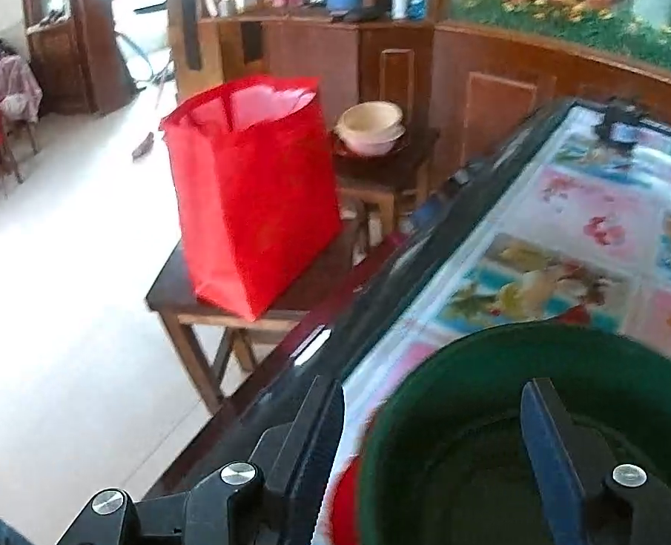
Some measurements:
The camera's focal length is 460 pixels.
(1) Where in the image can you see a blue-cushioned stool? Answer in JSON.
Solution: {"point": null}
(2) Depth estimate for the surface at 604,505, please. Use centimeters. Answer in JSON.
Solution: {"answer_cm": 6}
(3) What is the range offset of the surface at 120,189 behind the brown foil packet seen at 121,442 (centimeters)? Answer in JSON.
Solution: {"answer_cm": null}
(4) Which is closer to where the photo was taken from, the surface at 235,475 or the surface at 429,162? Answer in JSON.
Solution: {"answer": "surface at 235,475"}
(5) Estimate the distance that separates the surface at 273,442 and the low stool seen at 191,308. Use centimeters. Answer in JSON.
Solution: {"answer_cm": 69}
